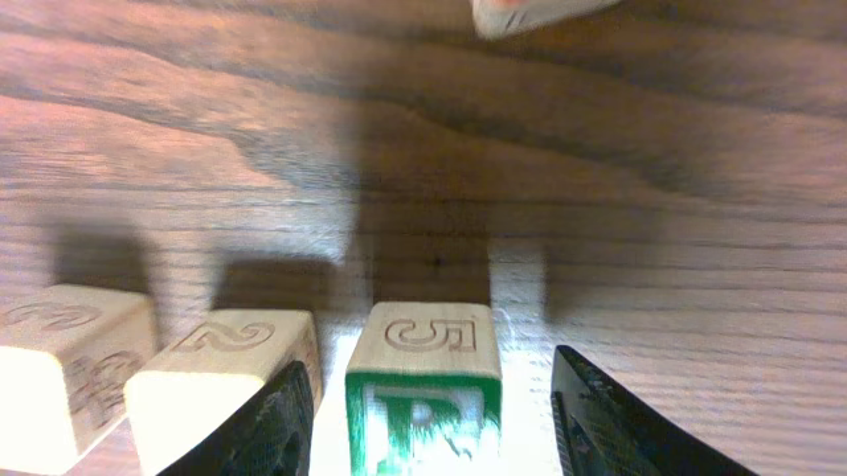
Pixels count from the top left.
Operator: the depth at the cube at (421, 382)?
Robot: 0.080 m
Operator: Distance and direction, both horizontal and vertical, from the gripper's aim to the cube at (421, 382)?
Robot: 0.001 m right and 0.013 m up
